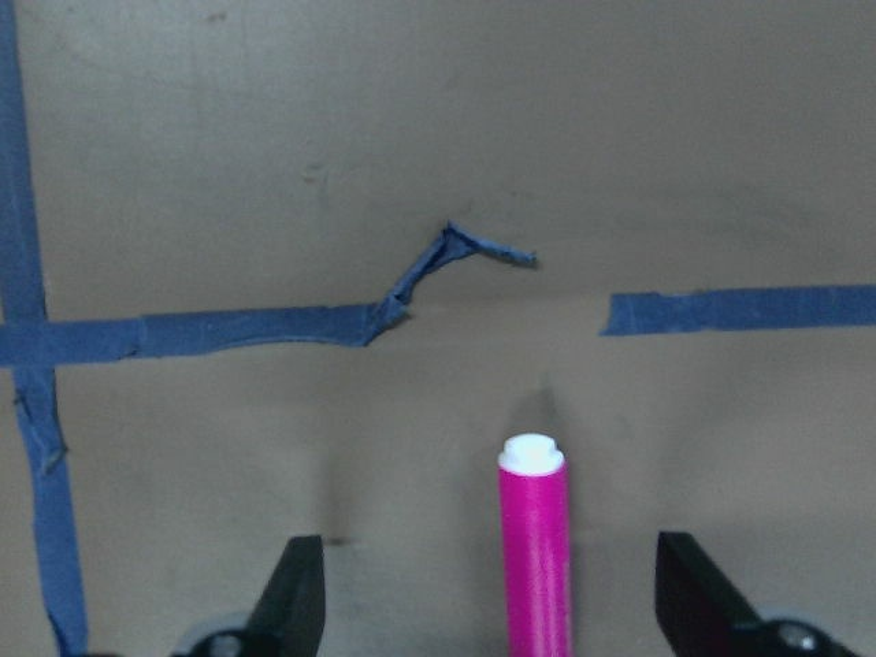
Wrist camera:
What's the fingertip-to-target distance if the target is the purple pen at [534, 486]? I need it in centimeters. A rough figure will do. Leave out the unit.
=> 3
